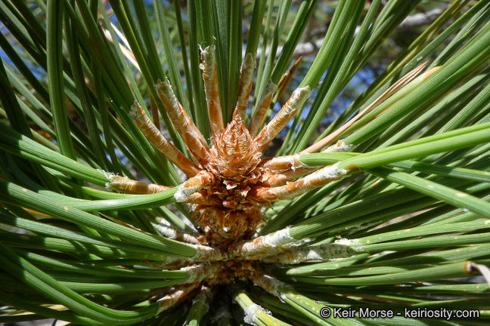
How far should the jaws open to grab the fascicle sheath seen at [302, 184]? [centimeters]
Around 0.3 centimeters, I'd say.
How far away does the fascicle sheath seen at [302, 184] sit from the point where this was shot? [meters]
0.098 meters from the camera.
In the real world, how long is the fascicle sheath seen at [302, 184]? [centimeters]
Probably 1.8 centimeters.
